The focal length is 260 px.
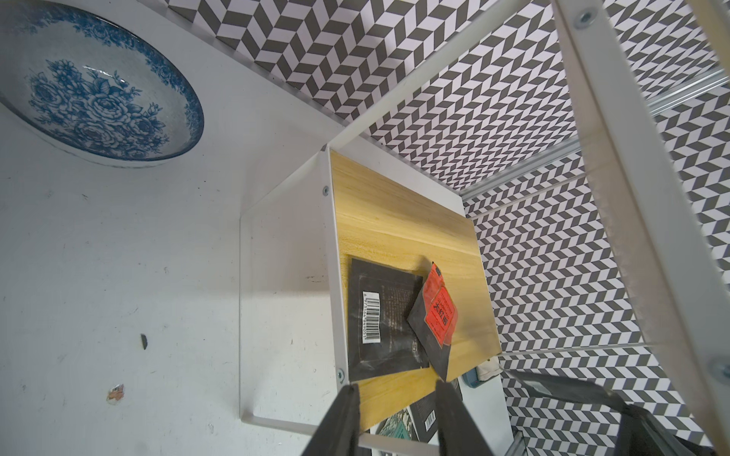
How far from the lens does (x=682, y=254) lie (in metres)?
0.085

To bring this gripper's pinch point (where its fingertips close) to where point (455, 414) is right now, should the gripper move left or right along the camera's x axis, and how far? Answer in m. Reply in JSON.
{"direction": "right", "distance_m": 0.020}

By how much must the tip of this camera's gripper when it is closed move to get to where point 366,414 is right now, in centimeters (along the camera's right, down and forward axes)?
(-1.1, 5.9, 7.7)

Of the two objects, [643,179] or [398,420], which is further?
[398,420]

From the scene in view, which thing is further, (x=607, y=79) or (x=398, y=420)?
(x=398, y=420)

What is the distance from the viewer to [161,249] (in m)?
0.242

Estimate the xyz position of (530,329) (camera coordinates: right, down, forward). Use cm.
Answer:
(44.6, 24.7, 76.9)

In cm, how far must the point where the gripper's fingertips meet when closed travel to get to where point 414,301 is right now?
14.0

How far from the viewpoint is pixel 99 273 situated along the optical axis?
0.209m

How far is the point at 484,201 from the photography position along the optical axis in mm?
887

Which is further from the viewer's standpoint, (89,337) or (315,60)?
(315,60)

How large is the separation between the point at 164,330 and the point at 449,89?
0.545 m

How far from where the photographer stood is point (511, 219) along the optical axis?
826 millimetres

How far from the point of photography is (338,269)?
0.597 feet

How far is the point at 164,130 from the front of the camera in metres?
0.246

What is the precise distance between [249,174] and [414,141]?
404 millimetres

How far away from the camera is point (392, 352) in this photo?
0.200m

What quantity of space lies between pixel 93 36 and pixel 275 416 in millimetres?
361

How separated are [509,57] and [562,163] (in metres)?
0.429

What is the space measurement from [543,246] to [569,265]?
8.2 centimetres

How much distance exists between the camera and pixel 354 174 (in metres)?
0.221

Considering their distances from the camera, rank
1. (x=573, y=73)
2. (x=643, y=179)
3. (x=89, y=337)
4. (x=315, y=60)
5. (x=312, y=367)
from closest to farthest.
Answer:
1. (x=643, y=179)
2. (x=573, y=73)
3. (x=89, y=337)
4. (x=312, y=367)
5. (x=315, y=60)

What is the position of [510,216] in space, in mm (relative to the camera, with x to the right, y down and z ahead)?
(416, -77, 828)

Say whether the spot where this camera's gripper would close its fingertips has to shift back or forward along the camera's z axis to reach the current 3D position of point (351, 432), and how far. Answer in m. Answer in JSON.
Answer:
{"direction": "back", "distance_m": 0.020}

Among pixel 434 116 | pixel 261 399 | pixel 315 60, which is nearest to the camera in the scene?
pixel 261 399

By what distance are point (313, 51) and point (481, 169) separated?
23.04 inches

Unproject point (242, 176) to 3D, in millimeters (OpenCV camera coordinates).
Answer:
(-177, -76, 320)
